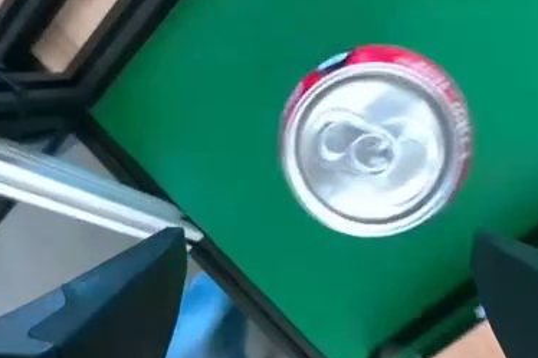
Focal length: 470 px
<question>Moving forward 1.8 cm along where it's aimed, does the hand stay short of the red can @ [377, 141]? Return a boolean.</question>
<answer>true</answer>
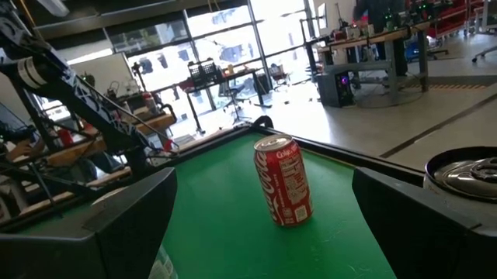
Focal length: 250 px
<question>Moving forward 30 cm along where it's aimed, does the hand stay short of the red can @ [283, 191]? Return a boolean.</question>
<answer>false</answer>
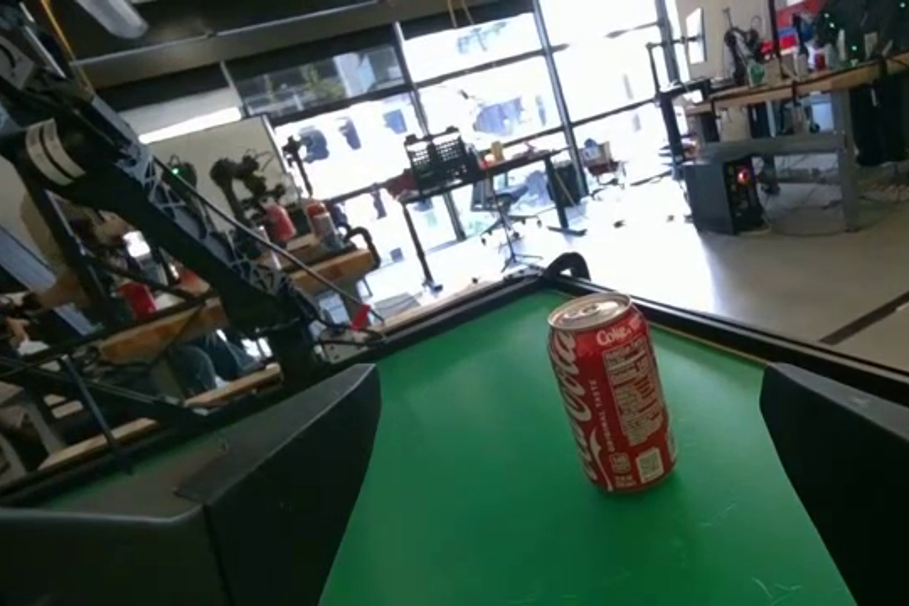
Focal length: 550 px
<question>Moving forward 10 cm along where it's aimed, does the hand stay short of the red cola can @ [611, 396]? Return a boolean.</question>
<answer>true</answer>
